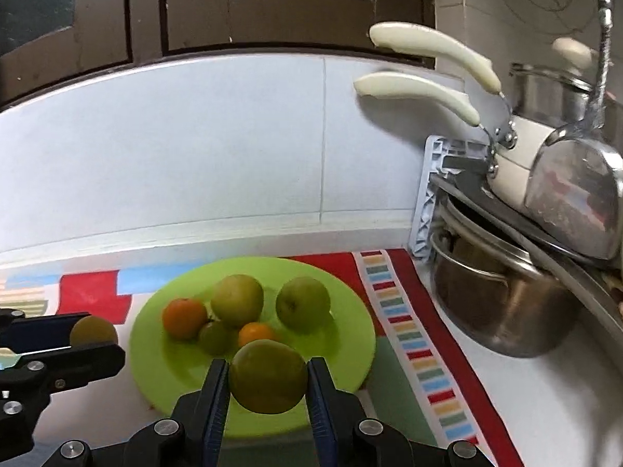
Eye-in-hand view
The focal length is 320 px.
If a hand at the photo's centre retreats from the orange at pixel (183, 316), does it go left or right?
right
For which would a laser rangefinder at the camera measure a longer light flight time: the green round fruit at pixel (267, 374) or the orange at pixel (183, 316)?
the orange
